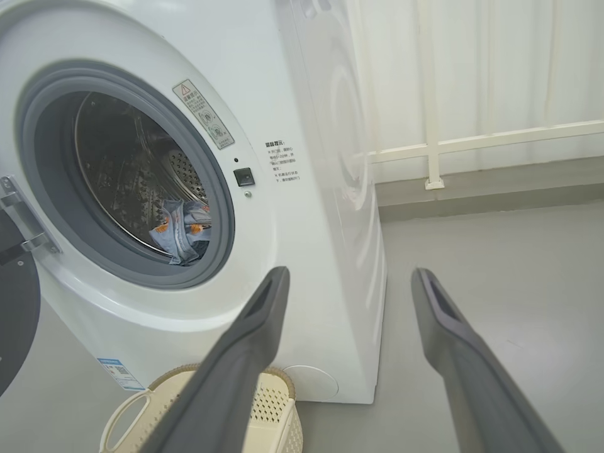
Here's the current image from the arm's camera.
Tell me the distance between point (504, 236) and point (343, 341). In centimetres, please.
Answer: 76.5 centimetres.
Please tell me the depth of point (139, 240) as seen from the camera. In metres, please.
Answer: 0.634 metres.
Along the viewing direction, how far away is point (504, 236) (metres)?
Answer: 0.937 metres.
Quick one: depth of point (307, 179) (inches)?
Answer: 14.3 inches.
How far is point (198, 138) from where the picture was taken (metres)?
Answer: 0.405 metres.
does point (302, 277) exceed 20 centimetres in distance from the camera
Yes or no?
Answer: Yes.
